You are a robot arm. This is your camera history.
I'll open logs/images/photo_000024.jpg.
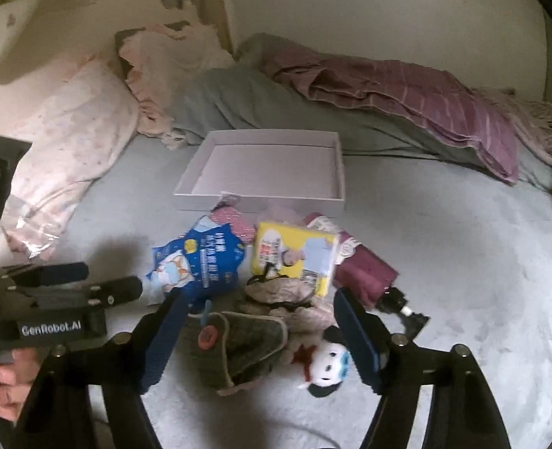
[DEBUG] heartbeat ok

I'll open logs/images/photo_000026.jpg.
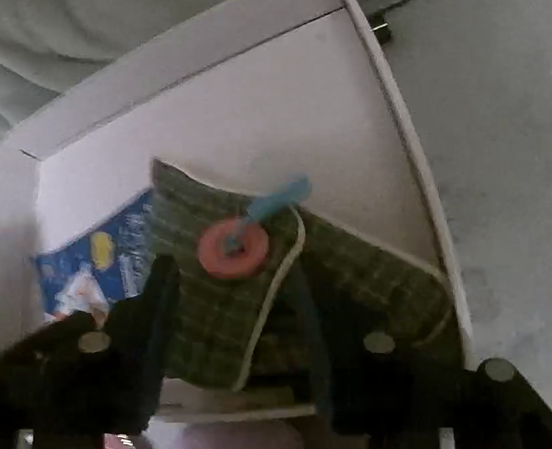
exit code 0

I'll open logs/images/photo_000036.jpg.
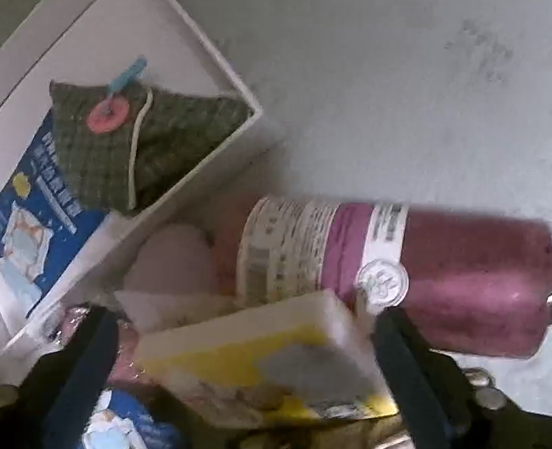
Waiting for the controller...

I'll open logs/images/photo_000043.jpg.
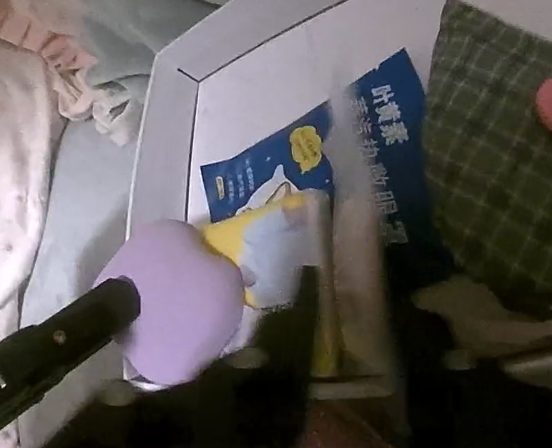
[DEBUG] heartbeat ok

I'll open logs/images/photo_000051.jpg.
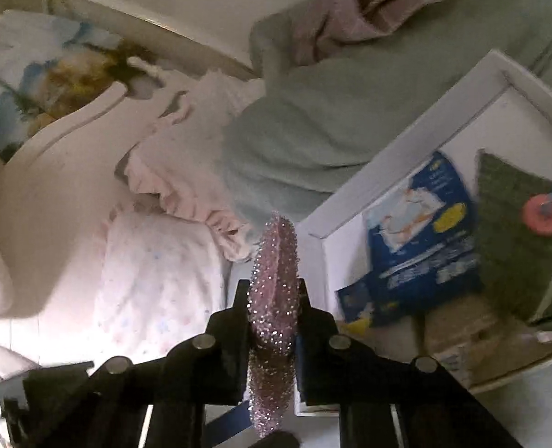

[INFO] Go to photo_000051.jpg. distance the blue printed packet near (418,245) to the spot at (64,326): 76.0 cm
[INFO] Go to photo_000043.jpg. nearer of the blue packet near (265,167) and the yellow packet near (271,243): The yellow packet
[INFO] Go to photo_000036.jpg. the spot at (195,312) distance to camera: 16.5 cm
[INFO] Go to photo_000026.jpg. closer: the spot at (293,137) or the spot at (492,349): The spot at (492,349)
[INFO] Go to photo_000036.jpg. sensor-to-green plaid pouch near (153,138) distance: 19.7 cm
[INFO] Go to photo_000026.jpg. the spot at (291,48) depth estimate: 20.9 cm
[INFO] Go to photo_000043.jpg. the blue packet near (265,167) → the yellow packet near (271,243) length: 5.9 cm
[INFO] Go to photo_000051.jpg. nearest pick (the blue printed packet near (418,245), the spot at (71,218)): The blue printed packet near (418,245)
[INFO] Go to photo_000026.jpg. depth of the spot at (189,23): 20.1 cm
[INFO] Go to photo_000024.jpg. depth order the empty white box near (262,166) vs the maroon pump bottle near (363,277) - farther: The empty white box
